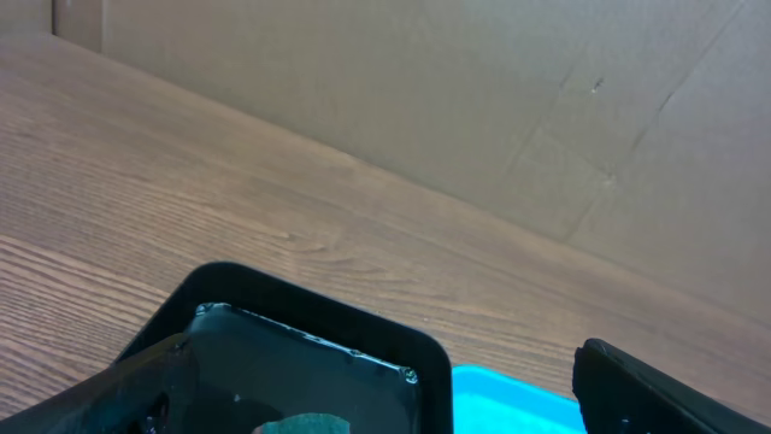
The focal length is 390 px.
How much more must the gripper move forward for its fingers to be level with the light blue plate at (501, 405)? Round it. Tell me briefly.
Looks like 14cm.
how far should the hand go to the side and up or down to be in front of the light blue plate at (501, 405)
Round it. Answer in a sentence.
Move 9cm to the right and 20cm down to align with the light blue plate at (501, 405).
